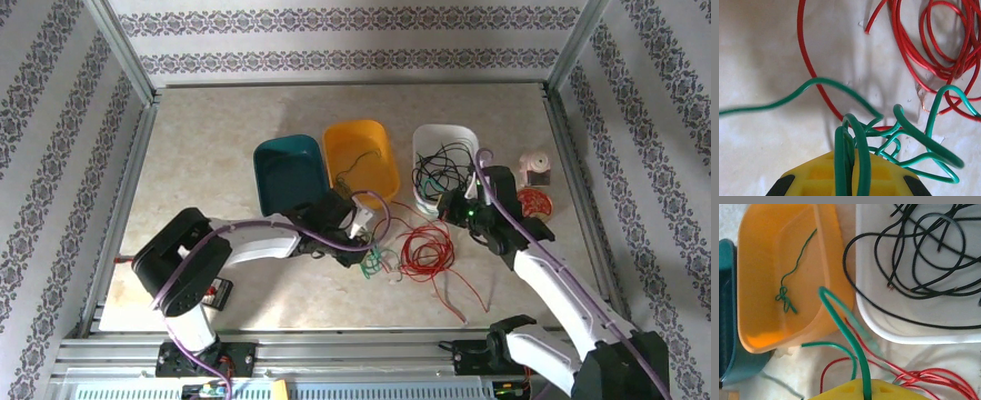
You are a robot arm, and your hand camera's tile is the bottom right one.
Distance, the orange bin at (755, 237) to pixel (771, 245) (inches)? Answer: 1.1 inches
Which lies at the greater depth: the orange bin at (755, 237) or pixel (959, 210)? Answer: the orange bin at (755, 237)
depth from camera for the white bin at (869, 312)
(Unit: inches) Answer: 7.2 inches
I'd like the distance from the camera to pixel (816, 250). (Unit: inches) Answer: 13.1 inches
